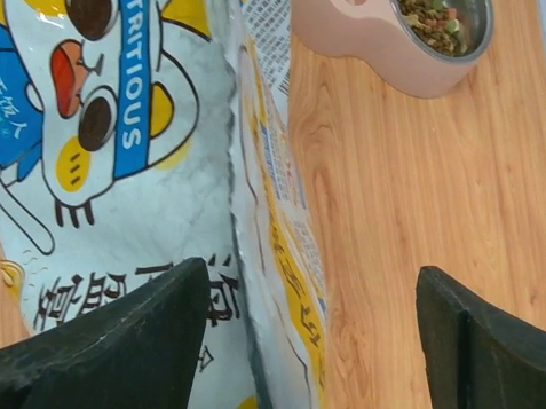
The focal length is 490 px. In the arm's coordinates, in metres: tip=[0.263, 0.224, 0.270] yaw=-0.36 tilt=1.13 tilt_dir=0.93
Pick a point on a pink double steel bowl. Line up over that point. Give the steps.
Pink double steel bowl: at (347, 16)
Spot straight below the gripper: (288, 275)
Error right in the picture ≈ 0.137 m
Error up in the picture ≈ 0.237 m
Picture right, in the arm's axes = (cos(yaw), sin(yaw)) = (cos(-0.36), sin(-0.36)) = (0.936, -0.352)
Picture up, in the arm's axes = (-sin(yaw), cos(yaw)) = (0.352, 0.936)
Move = error right × picture right + error up × picture up = 0.137 × (0.936, -0.352) + 0.237 × (0.352, 0.936) = (0.212, 0.174) m
Target = tip + move = (0.263, 0.224) + (0.212, 0.174) = (0.475, 0.398) m
Distance to move = √(0.212² + 0.174²) = 0.274 m
Lined up before moving (within 0.02 m)? 0.274 ≥ 0.02, so no
